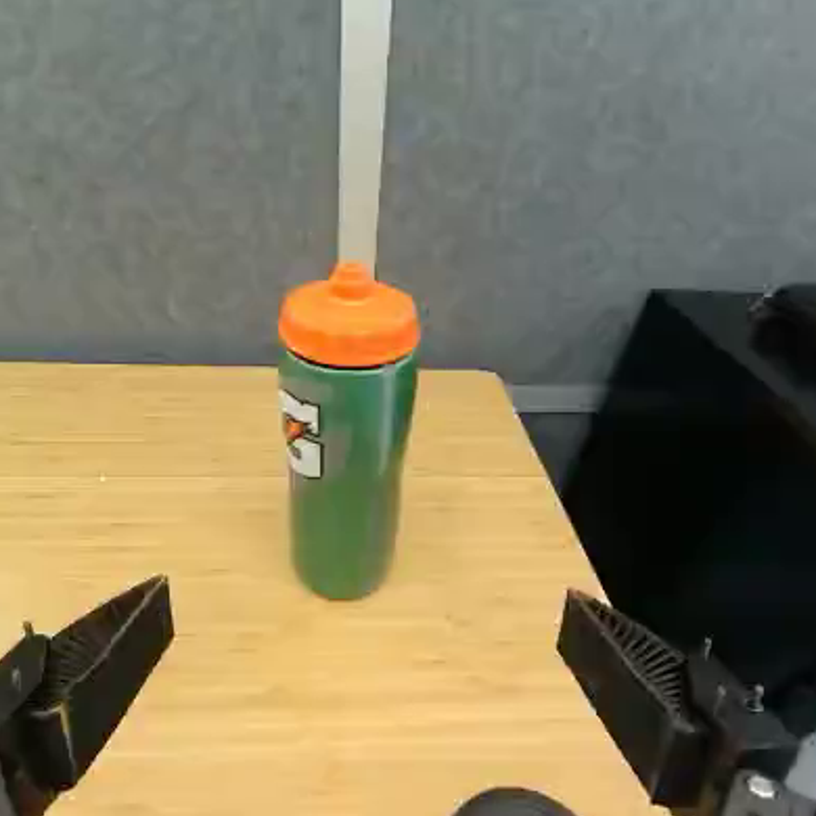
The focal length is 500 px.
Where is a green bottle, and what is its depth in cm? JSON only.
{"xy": [348, 327], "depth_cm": 23.5}
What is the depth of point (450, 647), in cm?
34.5
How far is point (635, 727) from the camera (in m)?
0.134
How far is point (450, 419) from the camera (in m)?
0.547
